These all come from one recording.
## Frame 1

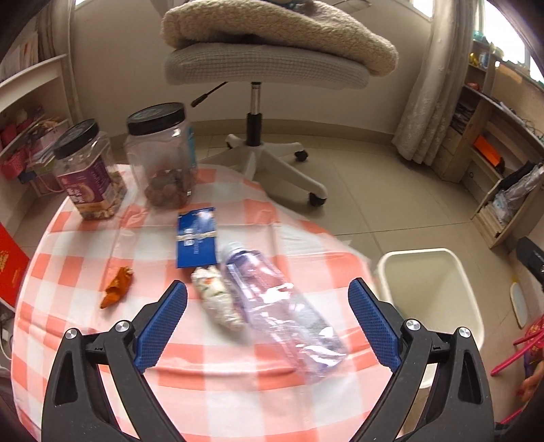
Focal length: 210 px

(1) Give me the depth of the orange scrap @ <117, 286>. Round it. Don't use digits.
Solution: Twenty-one centimetres.
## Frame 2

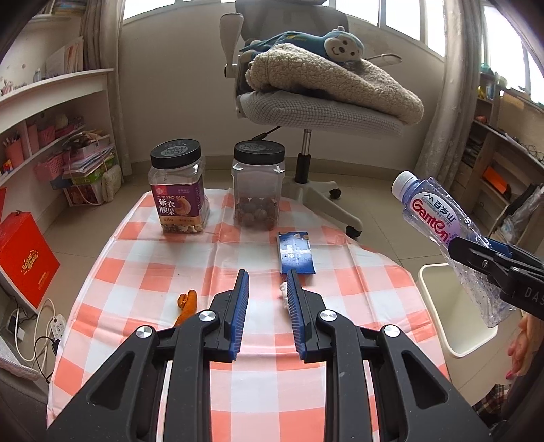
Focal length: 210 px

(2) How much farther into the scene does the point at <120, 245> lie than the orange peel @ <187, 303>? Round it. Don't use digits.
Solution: Ten centimetres.
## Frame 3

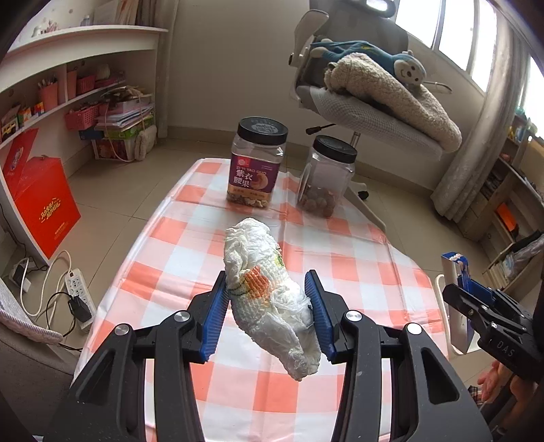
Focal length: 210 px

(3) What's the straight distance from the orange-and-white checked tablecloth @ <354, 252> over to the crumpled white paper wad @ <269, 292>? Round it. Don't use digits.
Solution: Thirty-five centimetres.
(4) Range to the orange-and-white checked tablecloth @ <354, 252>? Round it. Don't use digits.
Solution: Forty centimetres.
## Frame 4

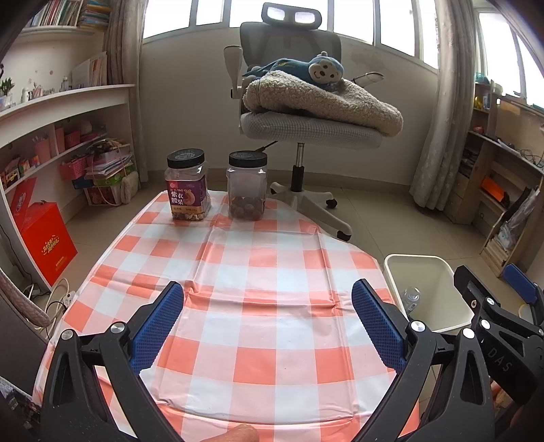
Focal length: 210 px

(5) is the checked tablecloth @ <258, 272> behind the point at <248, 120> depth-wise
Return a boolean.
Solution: False
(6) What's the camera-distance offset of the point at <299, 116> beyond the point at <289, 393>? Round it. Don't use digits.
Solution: Thirty-four centimetres.
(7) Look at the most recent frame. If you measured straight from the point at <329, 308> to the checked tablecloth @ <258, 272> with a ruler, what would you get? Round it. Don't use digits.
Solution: Fifteen centimetres.
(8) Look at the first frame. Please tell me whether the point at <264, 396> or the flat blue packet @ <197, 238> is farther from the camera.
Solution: The flat blue packet @ <197, 238>.
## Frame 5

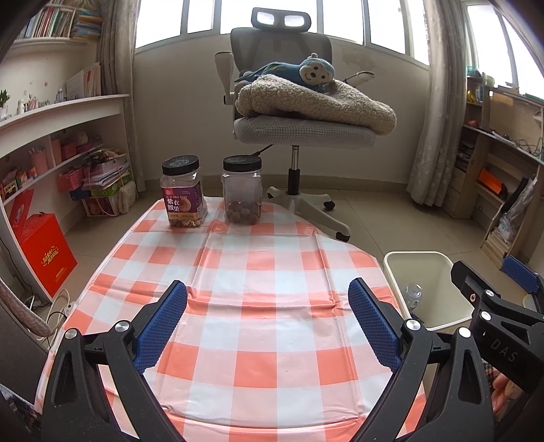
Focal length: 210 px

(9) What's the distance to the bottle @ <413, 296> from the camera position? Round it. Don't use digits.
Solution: Thirty-nine centimetres.
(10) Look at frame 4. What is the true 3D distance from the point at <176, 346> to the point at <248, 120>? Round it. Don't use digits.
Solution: Fifty-six centimetres.
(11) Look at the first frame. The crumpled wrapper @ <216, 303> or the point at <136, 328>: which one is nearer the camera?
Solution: The point at <136, 328>.
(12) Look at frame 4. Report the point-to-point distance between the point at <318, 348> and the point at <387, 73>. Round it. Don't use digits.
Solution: One hundred fifty-five centimetres.
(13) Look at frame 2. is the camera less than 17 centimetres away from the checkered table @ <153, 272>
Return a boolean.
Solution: False
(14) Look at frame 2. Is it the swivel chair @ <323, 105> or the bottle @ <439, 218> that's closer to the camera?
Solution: The bottle.
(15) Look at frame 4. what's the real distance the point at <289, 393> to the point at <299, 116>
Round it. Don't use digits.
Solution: Sixty-four centimetres.
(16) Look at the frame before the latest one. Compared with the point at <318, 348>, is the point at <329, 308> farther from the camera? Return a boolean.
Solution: True
